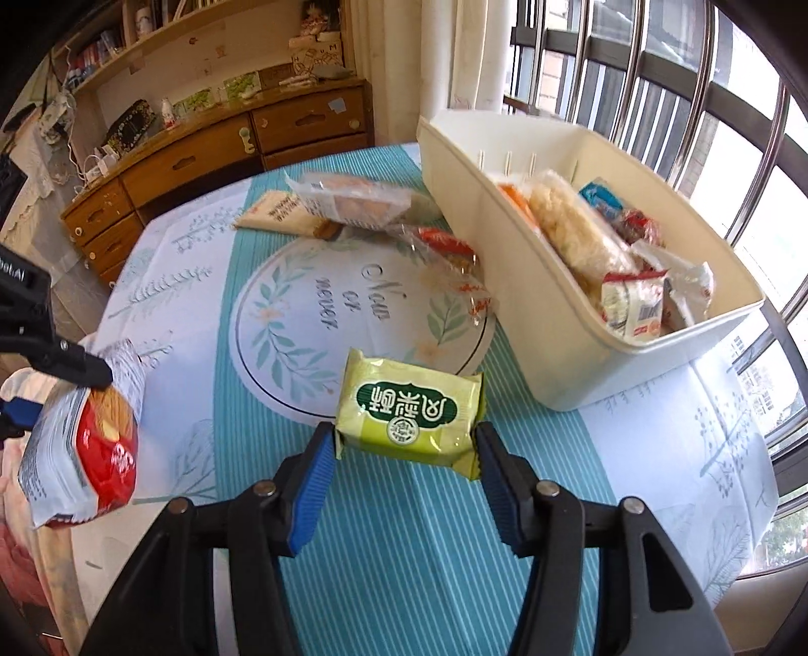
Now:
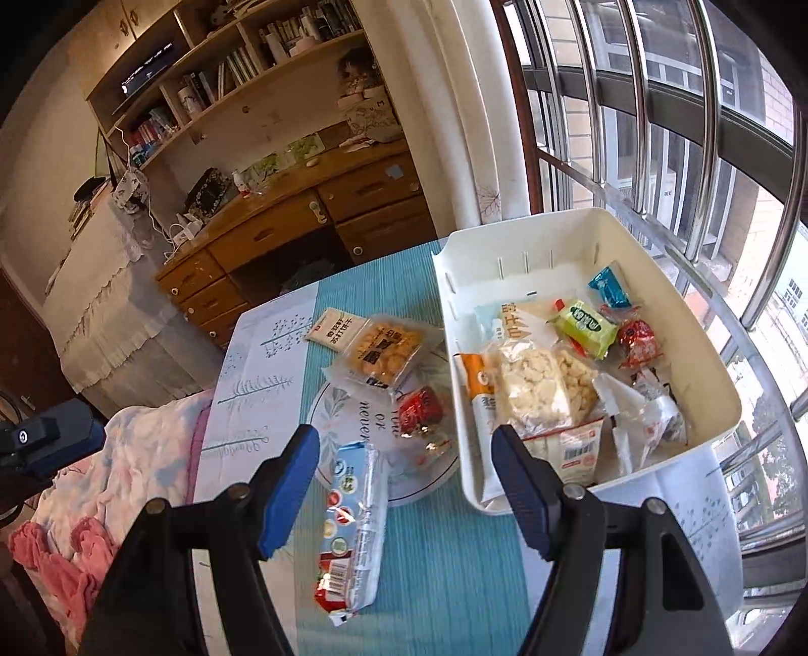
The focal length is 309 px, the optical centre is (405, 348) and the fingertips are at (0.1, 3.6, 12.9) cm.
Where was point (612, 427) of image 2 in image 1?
[669, 291]
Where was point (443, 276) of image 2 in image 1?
[438, 140]
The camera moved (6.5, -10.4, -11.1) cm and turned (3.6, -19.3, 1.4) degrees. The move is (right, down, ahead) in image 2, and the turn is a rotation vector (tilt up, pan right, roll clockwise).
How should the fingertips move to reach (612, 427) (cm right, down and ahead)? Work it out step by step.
Same point in image 1: (669, 291)
Lens distortion: too large to triangulate
Estimated depth: about 20.2 cm
Right of the camera: about 16.6 cm
Down from the camera: about 6.4 cm
Offset = (right, down, depth) - fingertips = (16.6, 6.4, 20.2) - (0.1, 3.6, 12.9) = (16.5, 2.8, 7.3) cm
If I closed now, would that point be between the fingertips? no
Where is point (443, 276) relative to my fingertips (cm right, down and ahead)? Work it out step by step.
Same point in image 1: (438, 140)
Lens distortion: too large to triangulate
Estimated depth: about 35.7 cm
Right of the camera = (x - centre x) * depth / focal length = (443 - 405) * 35.7 / 309 = 4.4 cm
Down from the camera = (y - centre y) * depth / focal length = (276 - 348) * 35.7 / 309 = -8.3 cm
Offset = (right, down, depth) - fingertips = (4.4, -8.3, 35.7) - (0.1, 3.6, 12.9) = (4.3, -11.9, 22.8) cm
If I closed now, would that point be between the fingertips? no
